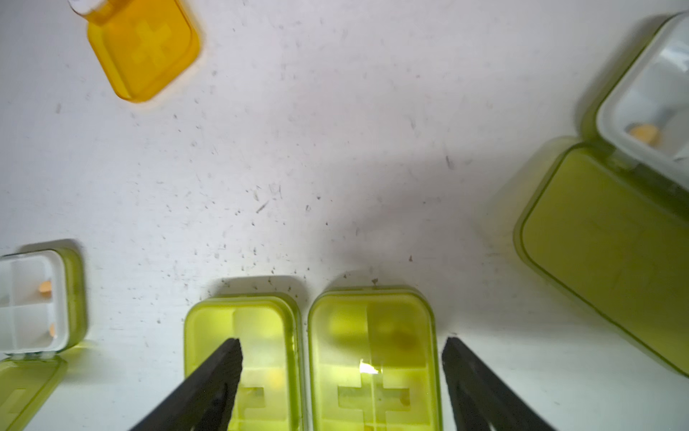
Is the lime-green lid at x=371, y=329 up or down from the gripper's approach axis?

down

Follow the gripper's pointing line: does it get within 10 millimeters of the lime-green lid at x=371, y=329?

no

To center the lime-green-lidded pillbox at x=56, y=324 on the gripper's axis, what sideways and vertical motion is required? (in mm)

202 millimeters to the left, 53 millimeters down

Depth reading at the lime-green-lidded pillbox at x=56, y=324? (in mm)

169 millimeters

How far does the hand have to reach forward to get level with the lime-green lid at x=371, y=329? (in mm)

28 millimeters

